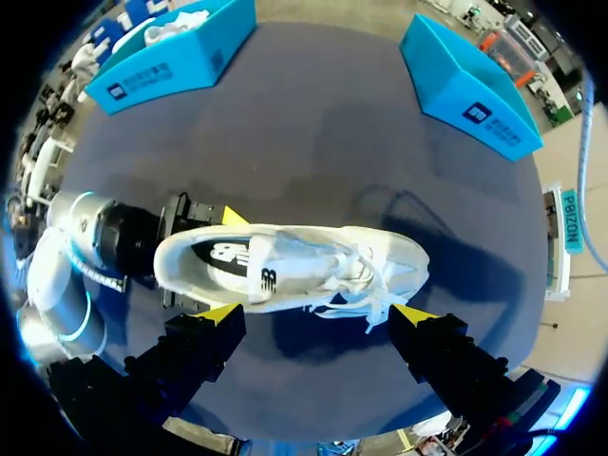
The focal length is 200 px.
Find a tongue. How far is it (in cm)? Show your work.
Location: (322, 255)
Opposite edges: (247, 268), (338, 264)
Size in the image = sqrt((338 - 247)**2 + (268 - 264)**2) = 91 px
Actual size ~ 7.2 cm
Distance = focal length * actual size / size in the image = 200 * 7.2 / 91 = 15.8 cm
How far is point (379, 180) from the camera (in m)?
0.275
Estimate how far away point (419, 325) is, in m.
0.078
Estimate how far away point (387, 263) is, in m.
0.189
